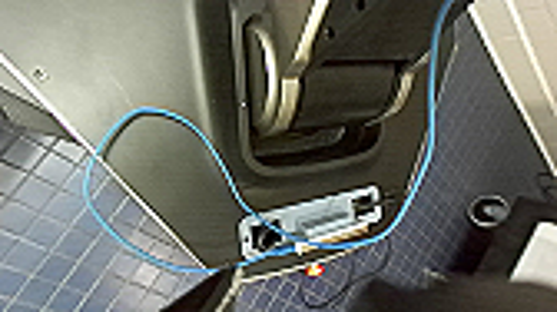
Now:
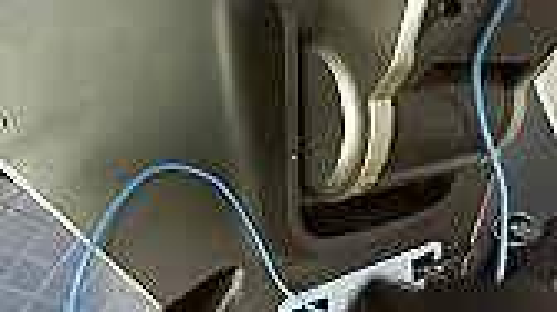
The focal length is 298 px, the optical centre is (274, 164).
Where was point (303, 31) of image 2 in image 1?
[245, 15]
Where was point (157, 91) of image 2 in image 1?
[145, 58]
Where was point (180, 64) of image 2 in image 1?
[161, 40]
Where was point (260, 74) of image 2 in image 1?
[217, 46]
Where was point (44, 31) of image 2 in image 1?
[71, 17]
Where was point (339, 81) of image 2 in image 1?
[264, 44]
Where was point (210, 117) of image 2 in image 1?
[183, 77]
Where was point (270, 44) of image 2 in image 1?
[222, 25]
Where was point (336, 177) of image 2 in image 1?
[267, 112]
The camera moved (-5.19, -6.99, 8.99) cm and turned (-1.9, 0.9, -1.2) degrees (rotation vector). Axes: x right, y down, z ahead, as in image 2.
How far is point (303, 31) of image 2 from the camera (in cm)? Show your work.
Same point in image 1: (245, 15)
Lens distortion: small
With the camera's turn undone = (245, 15) rotated by (1.9, -0.9, 1.2) degrees = (243, 2)
Shift in x = 243 − 303 = -60 px
Pixels from centre = 243 − 274 = -31 px
Depth = (focal length × move right − pixels from centre × move ahead) ÷ shift = (298 × (-5.19) − (-31) × 8.99) ÷ (-60) = (-1546.62 − (-278.69)) ÷ (-60) = -1267.93 ÷ (-60) = 21.1 cm
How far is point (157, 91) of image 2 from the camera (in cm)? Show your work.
Same point in image 1: (145, 58)
Lens distortion: small
With the camera's turn undone = (145, 58) rotated by (1.9, -0.9, 1.2) degrees = (140, 43)
Shift in y = 43 − 91 = -48 px
Pixels from centre = 43 − 164 = -121 px
Depth = (focal length × move down − pixels from centre × move ahead) ÷ shift = (298 × (-6.99) − (-121) × 8.99) ÷ (-48) = (-2083.02 − (-1087.79)) ÷ (-48) = -995.23 ÷ (-48) = 20.7 cm
